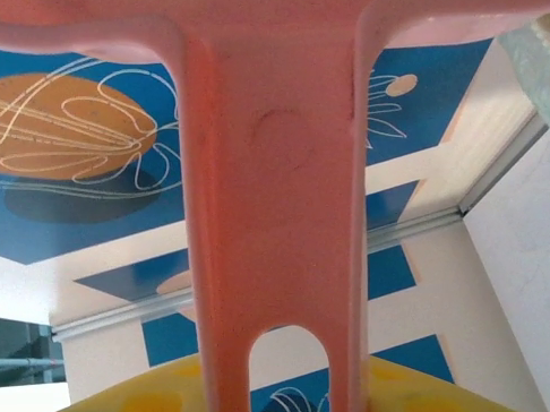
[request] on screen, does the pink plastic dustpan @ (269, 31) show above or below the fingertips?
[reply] In the picture, the pink plastic dustpan @ (269, 31) is above the fingertips.
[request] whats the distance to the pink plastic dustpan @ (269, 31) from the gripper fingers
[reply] Around 0.067 meters, I'd say.
